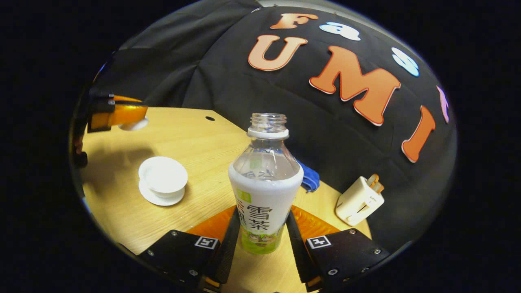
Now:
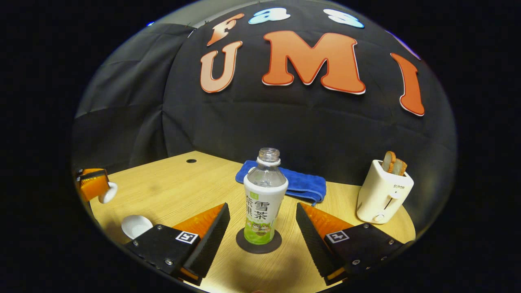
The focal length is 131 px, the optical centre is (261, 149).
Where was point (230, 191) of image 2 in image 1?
hidden
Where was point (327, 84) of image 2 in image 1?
[357, 107]
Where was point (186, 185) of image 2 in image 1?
[206, 142]
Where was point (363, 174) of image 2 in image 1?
[348, 183]
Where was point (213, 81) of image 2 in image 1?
[263, 60]
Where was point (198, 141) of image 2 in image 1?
[220, 103]
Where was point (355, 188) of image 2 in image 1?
[337, 192]
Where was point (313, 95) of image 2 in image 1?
[342, 110]
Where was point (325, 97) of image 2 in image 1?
[350, 115]
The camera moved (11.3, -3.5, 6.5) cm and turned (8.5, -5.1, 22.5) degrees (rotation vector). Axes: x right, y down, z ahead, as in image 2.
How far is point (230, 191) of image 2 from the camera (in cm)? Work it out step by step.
In image 1: hidden, so can't triangulate
Estimated depth ≈ 38.0 cm
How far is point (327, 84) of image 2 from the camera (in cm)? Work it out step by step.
In image 1: (357, 107)
Lens distortion: too large to triangulate
Estimated depth ≈ 33.1 cm
